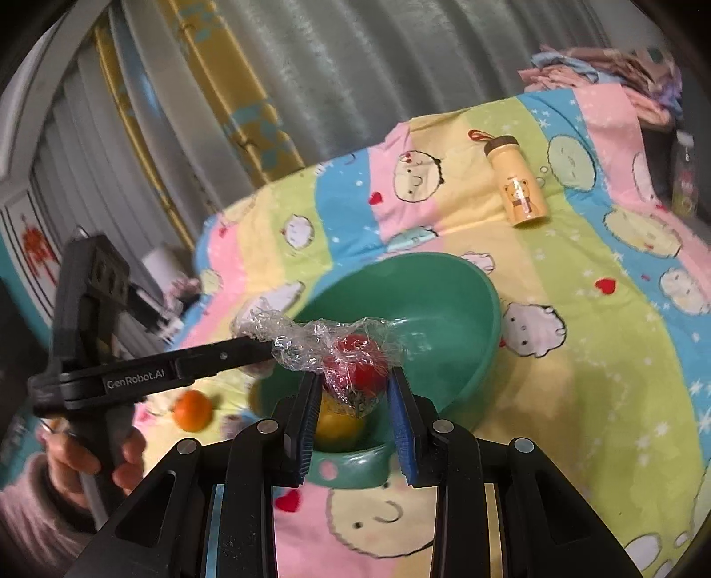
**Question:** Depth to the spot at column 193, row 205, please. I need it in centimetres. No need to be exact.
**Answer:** 100

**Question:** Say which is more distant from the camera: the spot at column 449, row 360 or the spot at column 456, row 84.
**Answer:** spot at column 456, row 84

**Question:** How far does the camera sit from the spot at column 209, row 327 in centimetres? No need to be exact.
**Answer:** 60

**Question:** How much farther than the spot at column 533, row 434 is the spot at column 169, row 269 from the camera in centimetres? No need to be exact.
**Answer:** 96

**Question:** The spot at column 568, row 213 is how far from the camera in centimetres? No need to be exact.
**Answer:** 33

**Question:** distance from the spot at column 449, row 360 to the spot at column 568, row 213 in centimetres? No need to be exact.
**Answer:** 34

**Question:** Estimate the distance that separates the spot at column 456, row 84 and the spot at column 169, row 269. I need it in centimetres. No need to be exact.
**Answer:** 142

